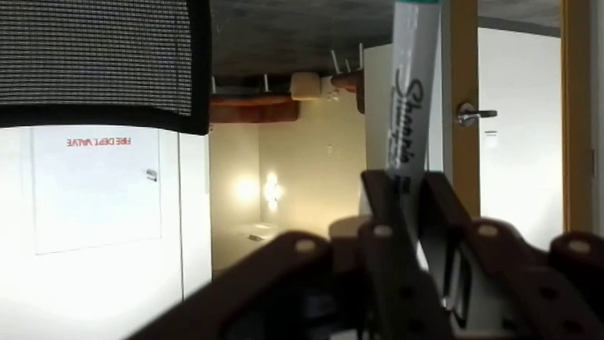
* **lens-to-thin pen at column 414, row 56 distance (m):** 0.14
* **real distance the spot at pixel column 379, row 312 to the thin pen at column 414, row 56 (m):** 0.07
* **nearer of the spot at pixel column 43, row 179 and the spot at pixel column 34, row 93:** spot at pixel column 34, row 93
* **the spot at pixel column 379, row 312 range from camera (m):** 0.09
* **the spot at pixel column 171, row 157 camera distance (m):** 3.16
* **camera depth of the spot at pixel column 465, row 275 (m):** 0.13
